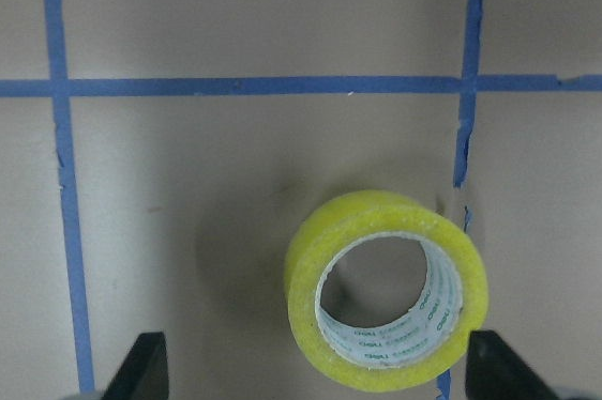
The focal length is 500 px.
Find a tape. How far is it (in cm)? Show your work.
Pixel: (405, 353)
Endpoints: (330, 376), (430, 210)
Size in the image = √((430 − 330)² + (376 − 210)²) = 194 px
Real size ≈ 11.1 cm
Distance = focal length × real size ÷ size in the image = 500 × 11.1 ÷ 194 = 28.6 cm
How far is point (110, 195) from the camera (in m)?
0.302
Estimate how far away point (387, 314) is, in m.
0.333
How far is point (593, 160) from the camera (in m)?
0.313
